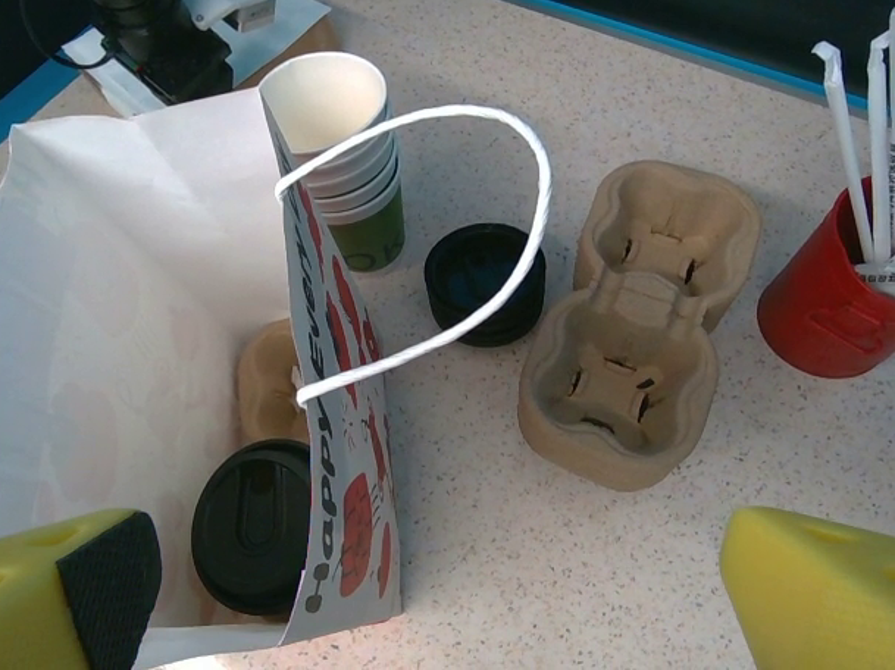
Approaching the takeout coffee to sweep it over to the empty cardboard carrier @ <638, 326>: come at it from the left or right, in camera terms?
Left.
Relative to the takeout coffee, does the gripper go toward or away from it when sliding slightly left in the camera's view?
Toward.
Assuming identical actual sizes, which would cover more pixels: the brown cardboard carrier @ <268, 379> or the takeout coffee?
The takeout coffee.
